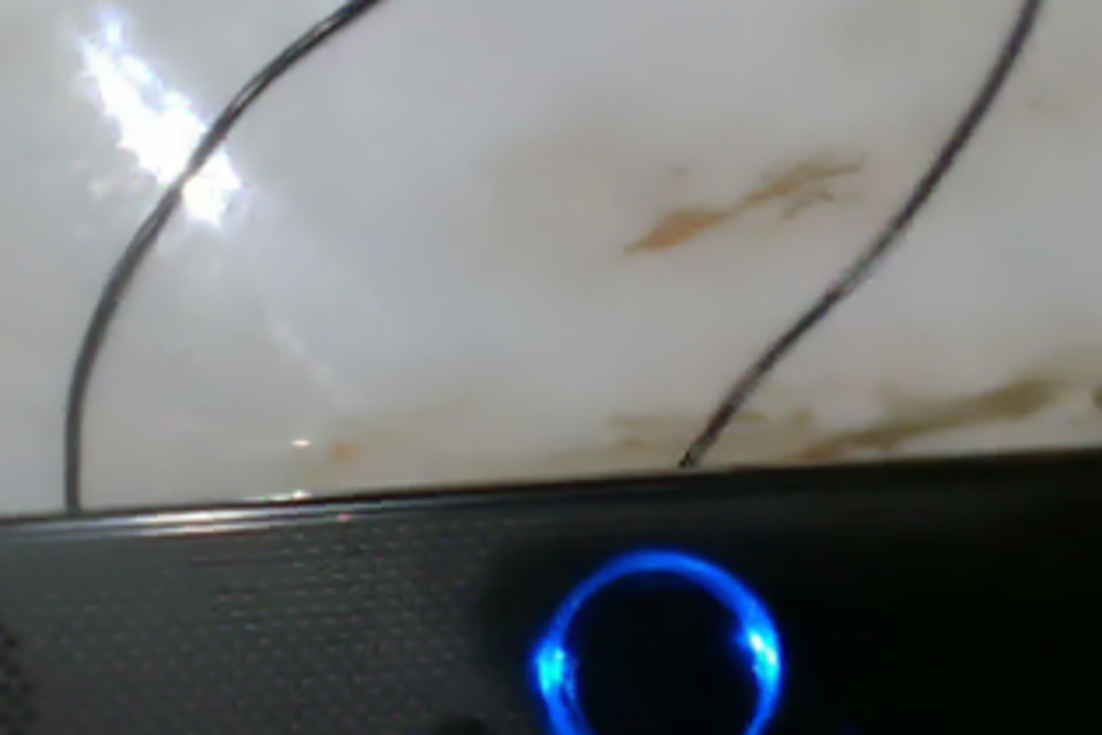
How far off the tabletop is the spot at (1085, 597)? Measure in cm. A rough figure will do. 6 cm.
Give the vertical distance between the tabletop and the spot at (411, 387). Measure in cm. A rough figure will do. 0 cm.
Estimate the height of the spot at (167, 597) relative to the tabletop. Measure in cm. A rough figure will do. 6 cm.
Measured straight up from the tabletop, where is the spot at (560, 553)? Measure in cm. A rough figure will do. 6 cm.
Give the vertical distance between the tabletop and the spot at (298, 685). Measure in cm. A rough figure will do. 6 cm.
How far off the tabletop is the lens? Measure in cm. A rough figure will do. 29 cm.
